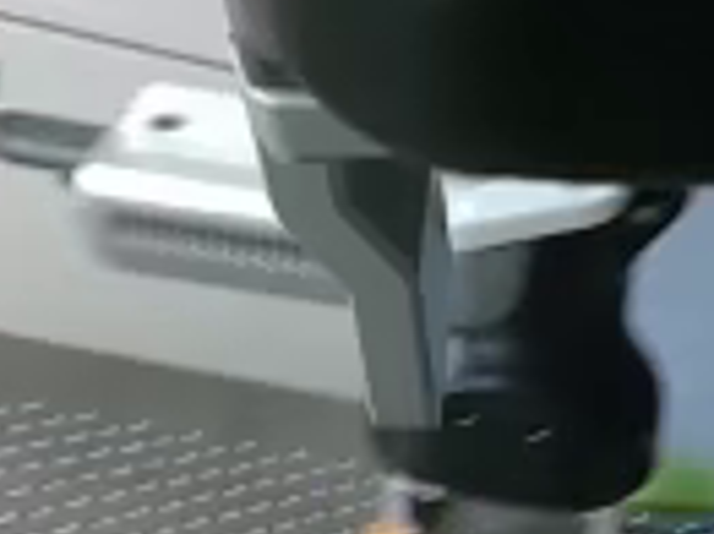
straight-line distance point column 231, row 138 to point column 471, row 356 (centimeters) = 9.7
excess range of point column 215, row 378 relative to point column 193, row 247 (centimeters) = 39.3
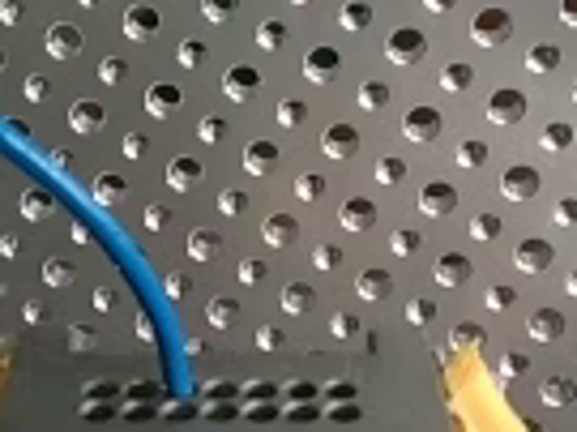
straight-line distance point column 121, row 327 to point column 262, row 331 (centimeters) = 3.8
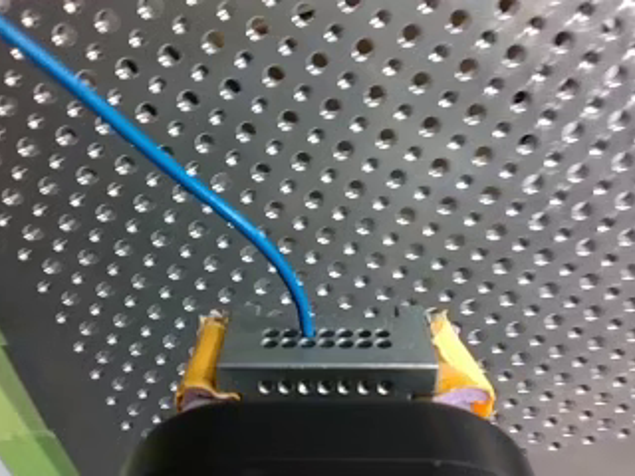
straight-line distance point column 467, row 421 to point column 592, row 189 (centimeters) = 23.3
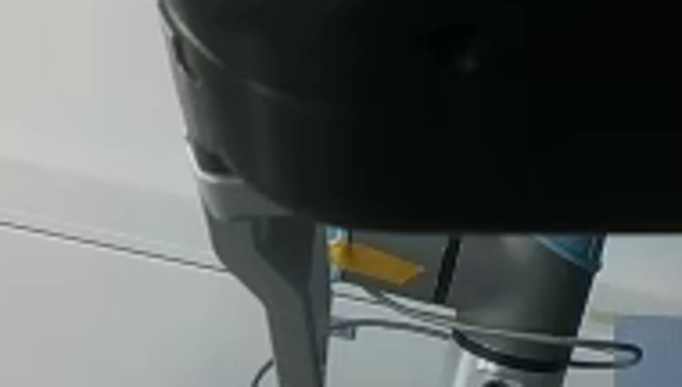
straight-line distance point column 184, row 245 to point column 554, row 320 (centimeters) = 96.2
